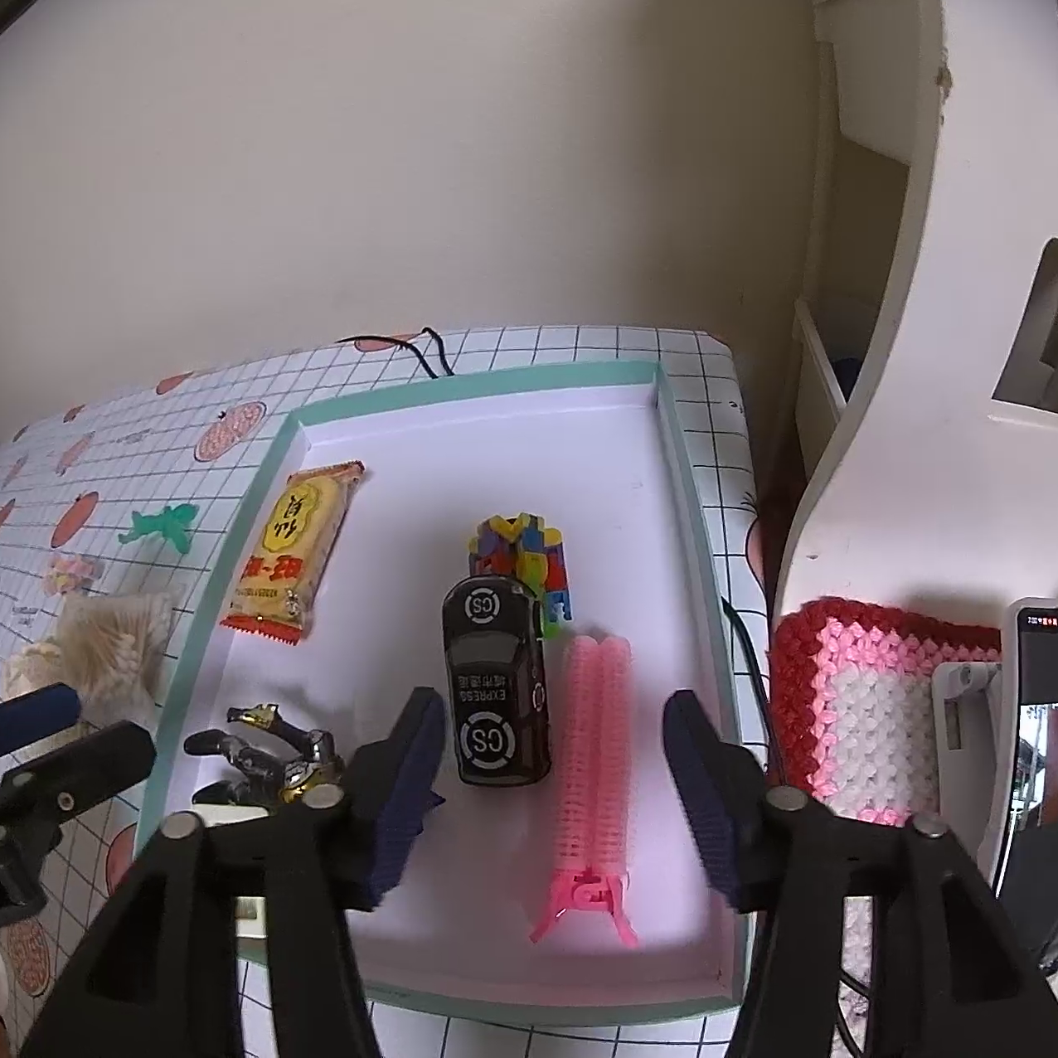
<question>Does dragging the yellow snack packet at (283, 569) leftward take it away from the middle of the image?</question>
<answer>Yes</answer>
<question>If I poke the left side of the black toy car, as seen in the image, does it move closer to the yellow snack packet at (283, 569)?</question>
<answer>No</answer>
